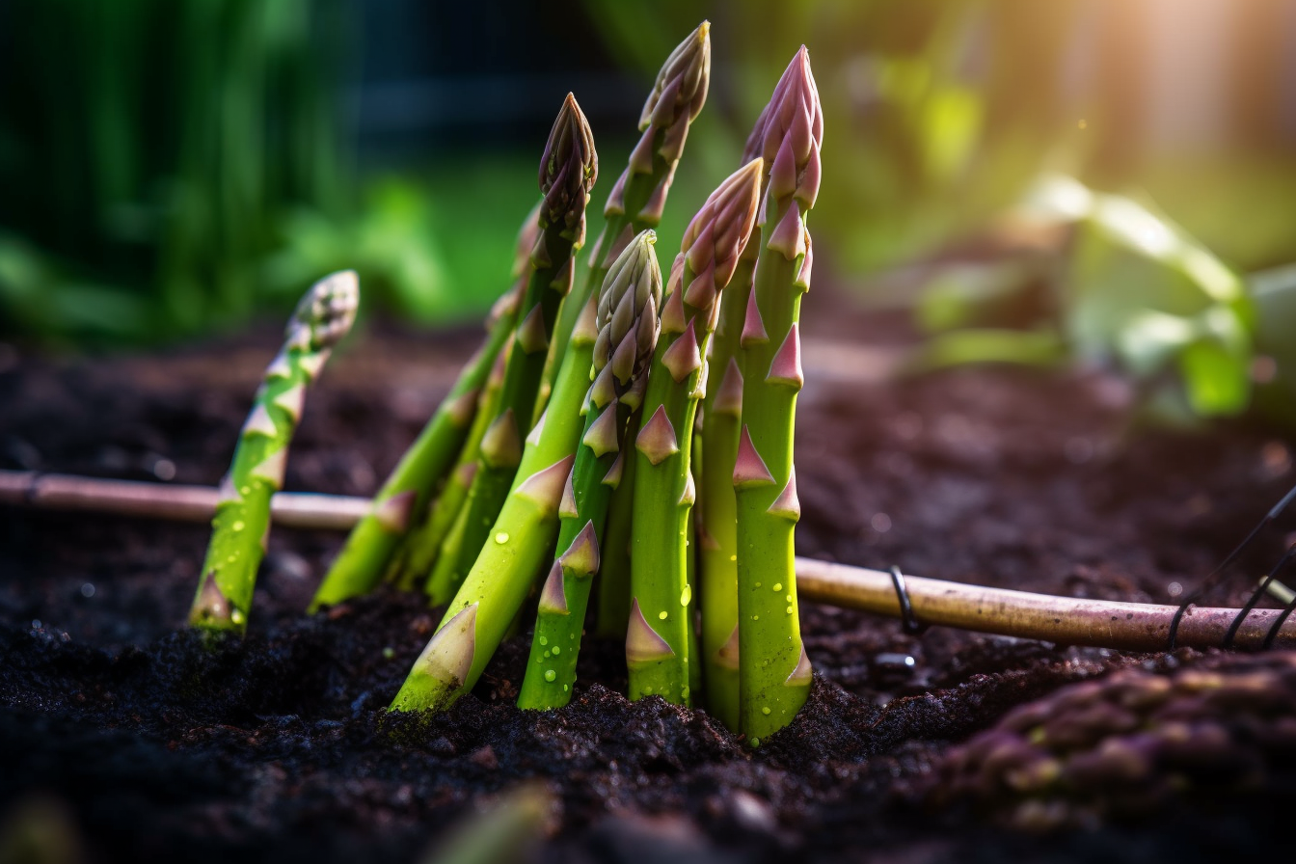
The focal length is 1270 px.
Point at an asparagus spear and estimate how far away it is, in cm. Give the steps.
Location: (775, 414)
Edges: (754, 745), (801, 51)
Size in pixels = sqrt((801 - 754)^2 + (745 - 51)^2) = 696 px
True size ≈ 17.5 cm
Depth = focal length * true size / size in pixels = 1270 * 17.5 / 696 = 31.9 cm
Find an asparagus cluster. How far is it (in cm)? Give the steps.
Location: (592, 432)
Edges: (406, 706), (816, 94)
Size in pixels = sqrt((816 - 406)^2 + (706 - 94)^2) = 737 px
True size ≈ 18.9 cm
Depth = focal length * true size / size in pixels = 1270 * 18.9 / 737 = 32.6 cm
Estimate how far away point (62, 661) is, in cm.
36.1
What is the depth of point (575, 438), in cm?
32.6
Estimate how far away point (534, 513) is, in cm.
32.4
